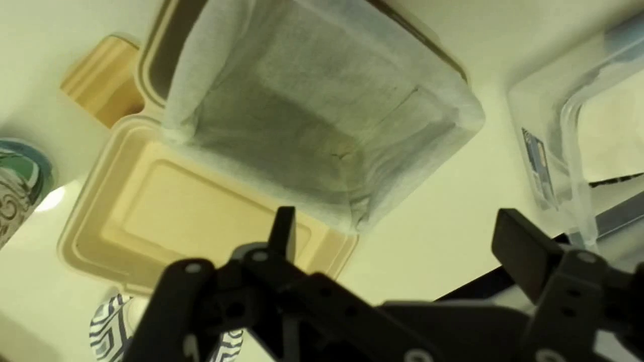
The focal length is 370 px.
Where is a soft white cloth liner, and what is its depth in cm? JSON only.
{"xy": [318, 106], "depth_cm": 33.3}
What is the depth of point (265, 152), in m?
0.306
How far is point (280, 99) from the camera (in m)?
0.324
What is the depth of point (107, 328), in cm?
39.9
